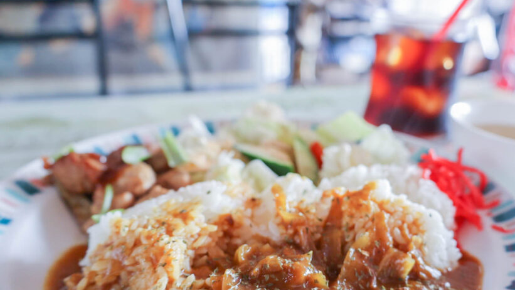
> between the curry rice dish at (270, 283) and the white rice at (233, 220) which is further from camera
Looks like the white rice.
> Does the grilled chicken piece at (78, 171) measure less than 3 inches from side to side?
Yes.
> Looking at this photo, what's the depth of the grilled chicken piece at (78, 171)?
Depth: 28.8 centimetres.
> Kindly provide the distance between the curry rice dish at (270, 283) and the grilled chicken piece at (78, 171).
Straight line: 12.6 centimetres.
